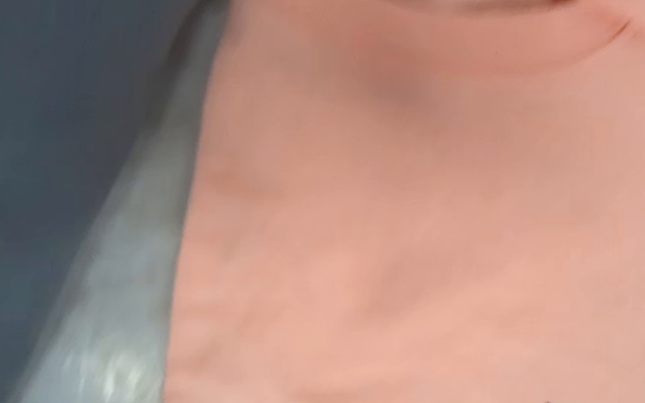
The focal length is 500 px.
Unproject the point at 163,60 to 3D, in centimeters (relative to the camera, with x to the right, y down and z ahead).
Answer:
(-3.9, -3.4, 13.5)

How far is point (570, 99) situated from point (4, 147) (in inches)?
6.10

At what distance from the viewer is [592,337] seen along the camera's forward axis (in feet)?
0.528

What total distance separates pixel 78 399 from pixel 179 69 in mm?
92

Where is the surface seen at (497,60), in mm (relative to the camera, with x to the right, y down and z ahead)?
(56, -41, 146)

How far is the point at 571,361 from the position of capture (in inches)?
6.40

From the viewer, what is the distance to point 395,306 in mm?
159

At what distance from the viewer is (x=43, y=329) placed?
0.158 metres

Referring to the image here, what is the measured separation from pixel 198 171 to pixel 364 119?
0.049 m

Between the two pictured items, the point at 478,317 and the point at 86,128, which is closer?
the point at 86,128

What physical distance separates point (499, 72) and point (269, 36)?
0.231ft

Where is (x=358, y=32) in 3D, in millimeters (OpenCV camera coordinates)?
(11, -47, 145)

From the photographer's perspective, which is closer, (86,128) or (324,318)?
(86,128)

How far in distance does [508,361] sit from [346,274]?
2.45 inches

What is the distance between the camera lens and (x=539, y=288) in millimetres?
158

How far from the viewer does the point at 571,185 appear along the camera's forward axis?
6.00 inches

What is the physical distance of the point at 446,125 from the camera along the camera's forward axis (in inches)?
5.88

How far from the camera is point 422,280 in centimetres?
15.8

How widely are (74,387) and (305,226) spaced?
7.6 centimetres

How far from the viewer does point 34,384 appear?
0.161 m
